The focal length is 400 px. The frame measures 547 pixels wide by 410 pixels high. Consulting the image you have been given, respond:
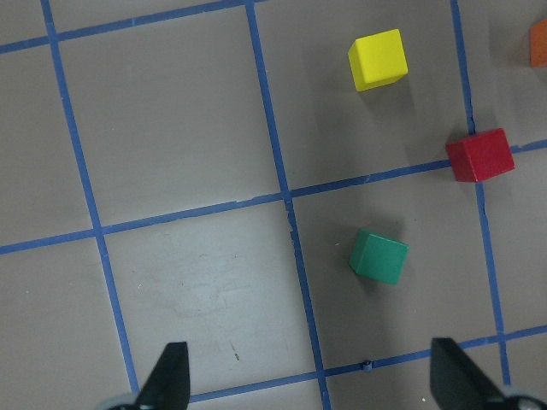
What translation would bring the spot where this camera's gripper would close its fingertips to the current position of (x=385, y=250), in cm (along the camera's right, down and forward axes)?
(11.2, -0.7, 29.1)

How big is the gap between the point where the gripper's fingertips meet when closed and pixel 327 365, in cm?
38.8

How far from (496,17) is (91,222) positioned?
557 millimetres

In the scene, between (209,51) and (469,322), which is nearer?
(209,51)

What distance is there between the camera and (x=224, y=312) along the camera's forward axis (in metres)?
0.51

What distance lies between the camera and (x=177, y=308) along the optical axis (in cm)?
50.4

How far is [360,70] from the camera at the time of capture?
1.453 feet

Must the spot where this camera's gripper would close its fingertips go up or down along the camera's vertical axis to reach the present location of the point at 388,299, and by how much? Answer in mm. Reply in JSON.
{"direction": "down", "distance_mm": 62}

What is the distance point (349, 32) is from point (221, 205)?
262 millimetres

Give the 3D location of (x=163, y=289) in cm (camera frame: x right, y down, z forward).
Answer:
(-14.2, 10.4, 50.1)

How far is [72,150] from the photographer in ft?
1.59

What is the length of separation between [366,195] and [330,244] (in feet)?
0.25

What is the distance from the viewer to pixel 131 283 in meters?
0.50

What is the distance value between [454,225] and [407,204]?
0.07 m

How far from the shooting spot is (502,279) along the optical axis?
508mm

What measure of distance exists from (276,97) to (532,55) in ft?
1.04

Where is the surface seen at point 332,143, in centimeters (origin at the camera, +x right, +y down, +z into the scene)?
(7.0, -7.9, 48.9)

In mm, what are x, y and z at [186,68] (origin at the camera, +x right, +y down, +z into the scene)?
(-107, -166, 478)

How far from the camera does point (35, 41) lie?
472mm

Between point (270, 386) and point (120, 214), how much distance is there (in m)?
0.29

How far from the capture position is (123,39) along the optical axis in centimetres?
47.4

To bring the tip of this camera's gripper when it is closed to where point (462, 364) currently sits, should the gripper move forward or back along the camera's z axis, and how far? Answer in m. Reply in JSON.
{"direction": "back", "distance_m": 0.038}

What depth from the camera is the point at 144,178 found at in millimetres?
489
